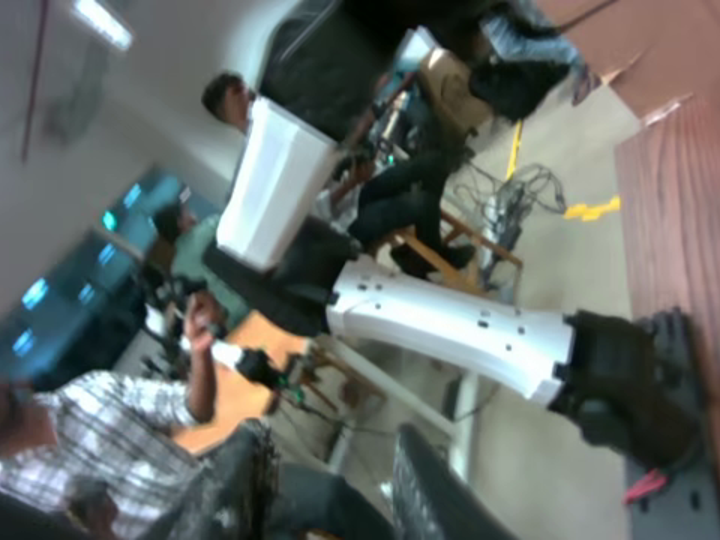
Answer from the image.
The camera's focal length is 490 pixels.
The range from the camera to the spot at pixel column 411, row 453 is 8 centimetres.
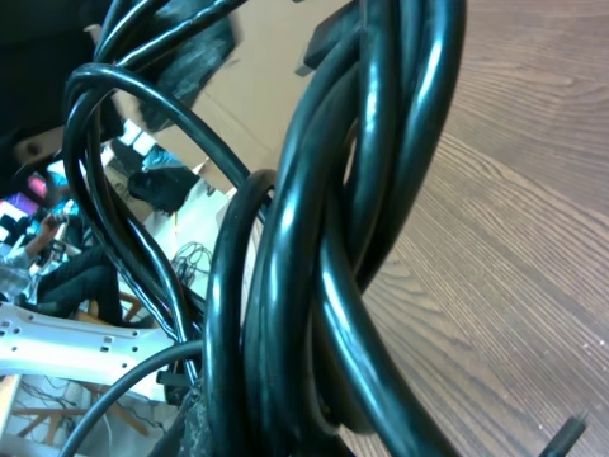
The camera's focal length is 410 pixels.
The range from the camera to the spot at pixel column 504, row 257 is 43 centimetres.
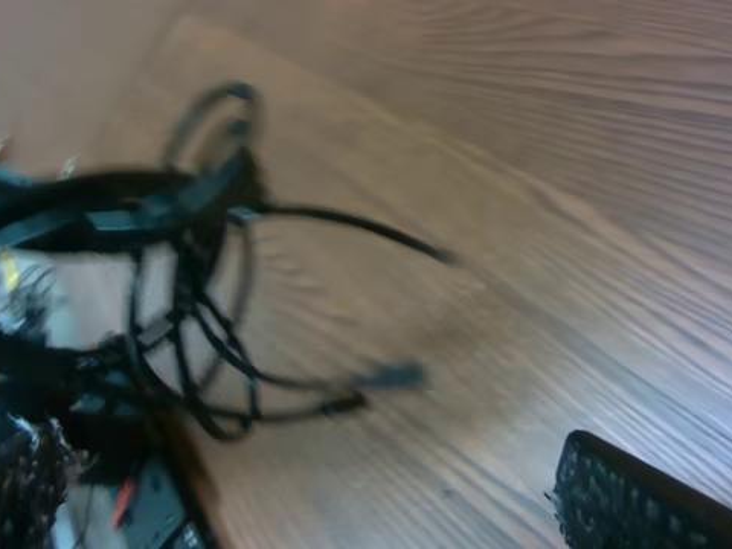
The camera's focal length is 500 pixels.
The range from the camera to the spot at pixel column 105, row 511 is 44 centimetres.
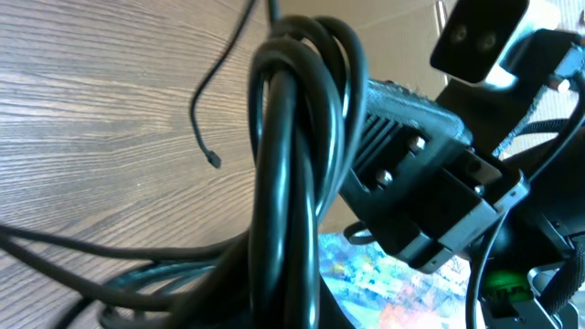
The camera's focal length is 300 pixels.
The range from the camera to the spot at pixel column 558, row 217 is 17 centimetres.
